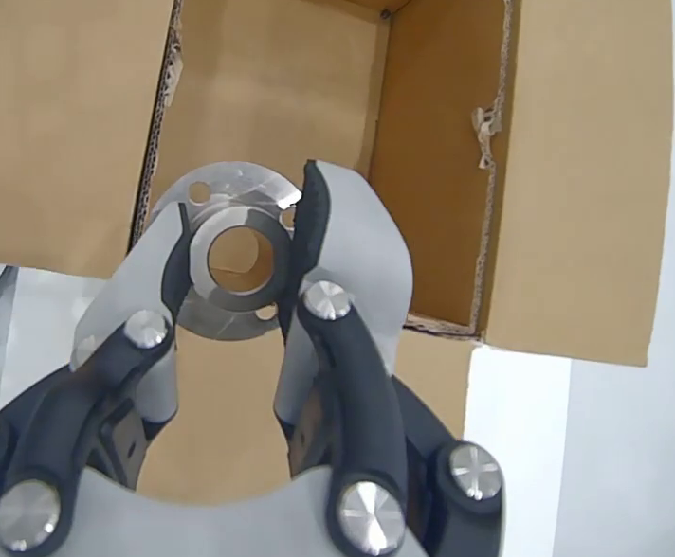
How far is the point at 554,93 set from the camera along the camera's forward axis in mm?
343

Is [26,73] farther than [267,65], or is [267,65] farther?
[267,65]

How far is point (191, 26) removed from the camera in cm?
37.7

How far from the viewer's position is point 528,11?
33.3 cm

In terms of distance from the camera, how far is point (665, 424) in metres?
1.78

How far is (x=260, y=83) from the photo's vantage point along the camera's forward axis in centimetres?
41.4

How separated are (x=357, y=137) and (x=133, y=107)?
280 mm

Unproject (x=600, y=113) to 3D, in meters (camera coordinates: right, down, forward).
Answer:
(0.184, -0.117, 0.355)

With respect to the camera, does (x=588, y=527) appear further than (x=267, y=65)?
Yes

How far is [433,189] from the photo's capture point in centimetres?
39.1

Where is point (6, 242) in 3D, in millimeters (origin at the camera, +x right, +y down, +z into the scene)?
(-163, -14, 192)

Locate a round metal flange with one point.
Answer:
[223, 185]

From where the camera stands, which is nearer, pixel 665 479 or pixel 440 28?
pixel 440 28

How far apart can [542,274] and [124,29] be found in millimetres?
311

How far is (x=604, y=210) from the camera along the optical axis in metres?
0.36

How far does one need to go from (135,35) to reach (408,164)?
0.881ft

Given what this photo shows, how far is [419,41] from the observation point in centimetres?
42.4

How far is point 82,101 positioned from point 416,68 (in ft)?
1.04
